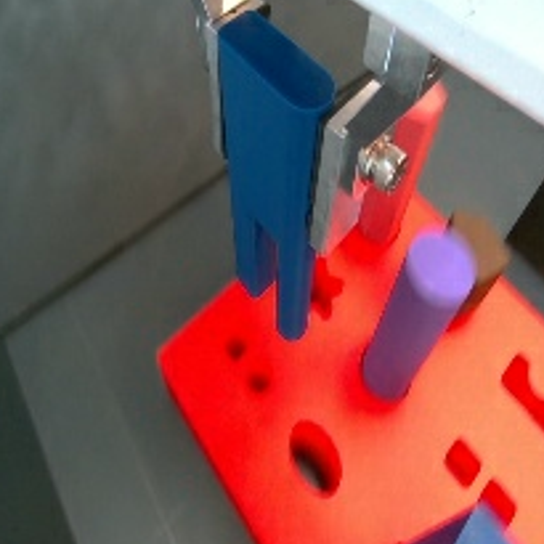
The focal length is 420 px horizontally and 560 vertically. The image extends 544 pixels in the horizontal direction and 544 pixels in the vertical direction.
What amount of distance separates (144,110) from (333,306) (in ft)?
0.708

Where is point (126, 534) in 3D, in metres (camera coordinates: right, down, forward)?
(-0.101, 0.137, 0.285)

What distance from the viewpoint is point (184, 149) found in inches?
15.57

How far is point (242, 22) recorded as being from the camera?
128 mm

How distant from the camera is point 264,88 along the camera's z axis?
11.9cm

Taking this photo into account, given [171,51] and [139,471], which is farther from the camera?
[171,51]

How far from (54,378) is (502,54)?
349 millimetres

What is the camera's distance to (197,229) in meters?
0.395

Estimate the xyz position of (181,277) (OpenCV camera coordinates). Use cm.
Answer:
(-8.1, 0.4, 37.2)

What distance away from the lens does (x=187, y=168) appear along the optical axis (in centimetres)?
39.9

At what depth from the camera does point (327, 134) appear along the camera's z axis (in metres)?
0.113

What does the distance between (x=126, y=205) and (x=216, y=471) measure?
0.199 metres

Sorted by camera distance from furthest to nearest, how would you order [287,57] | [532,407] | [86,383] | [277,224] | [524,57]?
[86,383] → [532,407] → [277,224] → [287,57] → [524,57]

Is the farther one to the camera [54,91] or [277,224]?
[54,91]

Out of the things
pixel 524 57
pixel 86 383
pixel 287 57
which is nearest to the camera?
pixel 524 57

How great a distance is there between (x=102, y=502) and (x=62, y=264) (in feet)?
0.512

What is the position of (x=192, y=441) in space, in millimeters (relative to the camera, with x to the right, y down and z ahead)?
(-60, 96, 313)

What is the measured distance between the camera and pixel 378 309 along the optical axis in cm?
31.1

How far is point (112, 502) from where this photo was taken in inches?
11.50

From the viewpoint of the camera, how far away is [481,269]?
0.883 ft

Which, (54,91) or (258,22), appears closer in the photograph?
(258,22)

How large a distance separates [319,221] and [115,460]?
24.6 centimetres

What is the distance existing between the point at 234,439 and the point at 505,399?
18.4 cm
